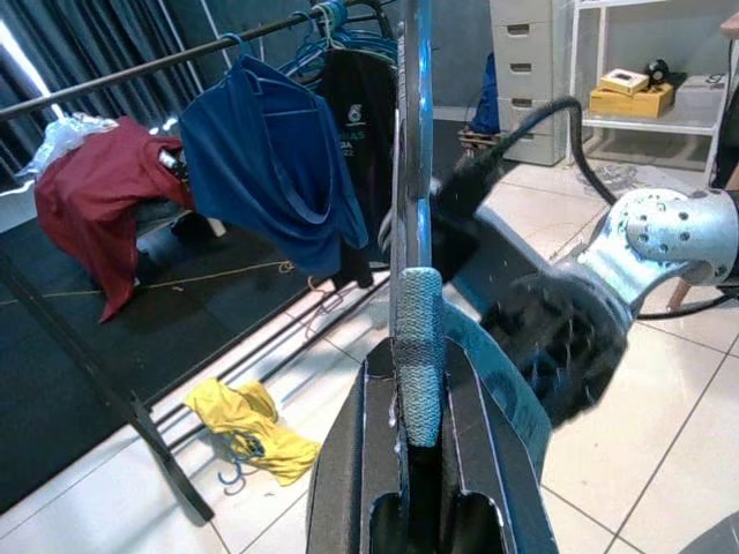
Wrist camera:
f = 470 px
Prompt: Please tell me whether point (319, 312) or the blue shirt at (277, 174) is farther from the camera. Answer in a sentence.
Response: Between point (319, 312) and the blue shirt at (277, 174), the more distant from the lens is point (319, 312).

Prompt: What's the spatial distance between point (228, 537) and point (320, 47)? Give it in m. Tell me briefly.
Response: The distance of point (228, 537) from point (320, 47) is about 0.985 m.

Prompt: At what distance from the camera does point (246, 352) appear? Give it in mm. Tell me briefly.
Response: The distance from the camera to point (246, 352) is 1277 mm.

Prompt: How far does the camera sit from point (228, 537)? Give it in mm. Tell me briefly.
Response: The camera is separated from point (228, 537) by 903 mm.

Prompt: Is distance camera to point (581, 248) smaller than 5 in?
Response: Nope.

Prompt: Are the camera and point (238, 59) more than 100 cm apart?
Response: Nope.

